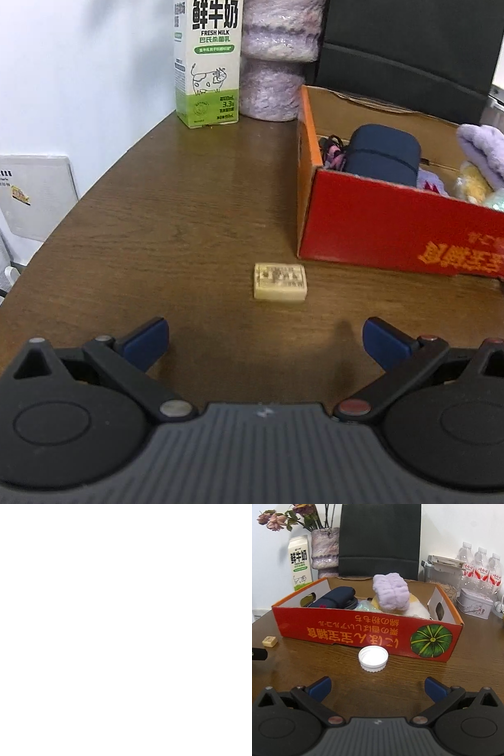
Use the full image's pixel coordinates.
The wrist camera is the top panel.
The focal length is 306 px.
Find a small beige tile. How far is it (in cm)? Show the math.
Location: (280, 281)
Opposite edges: (253, 281), (306, 283)
Size in pixels = sqrt((306 - 253)^2 + (283 - 281)^2) = 53 px
Real size: about 3.2 cm
Depth = focal length * real size / size in pixels = 306 * 3.2 / 53 = 18.5 cm
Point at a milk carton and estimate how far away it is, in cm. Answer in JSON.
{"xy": [207, 51], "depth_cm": 31.1}
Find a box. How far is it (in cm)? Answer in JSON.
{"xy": [391, 226], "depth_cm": 18.1}
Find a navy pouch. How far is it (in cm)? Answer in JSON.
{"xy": [384, 155], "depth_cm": 24.8}
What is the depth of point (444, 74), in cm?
32.2
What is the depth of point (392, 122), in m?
0.345
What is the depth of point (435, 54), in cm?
30.8
